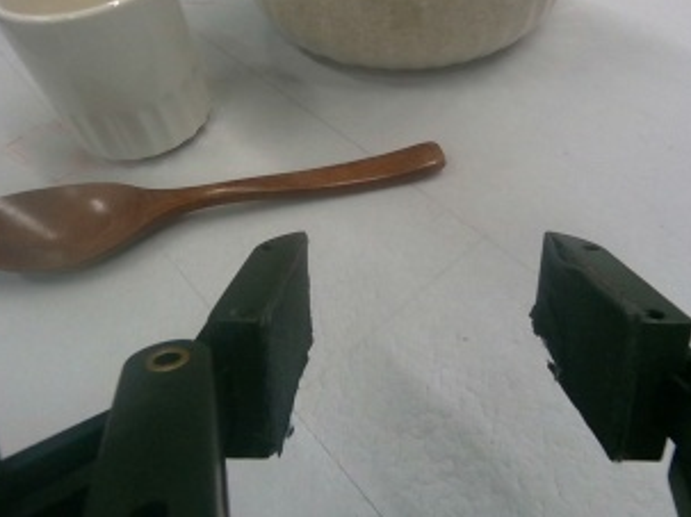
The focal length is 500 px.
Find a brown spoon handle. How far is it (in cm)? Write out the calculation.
Pixel: (407, 165)
Endpoints: (174, 206), (443, 156)
Size in pixels = sqrt((443 - 174)^2 + (206 - 156)^2) = 274 px
Actual size ≈ 10.9 cm
Depth = focal length * actual size / size in pixels = 500 * 10.9 / 274 = 19.9 cm
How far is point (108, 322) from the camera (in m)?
0.170
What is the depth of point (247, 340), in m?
0.072
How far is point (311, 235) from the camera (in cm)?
18.9
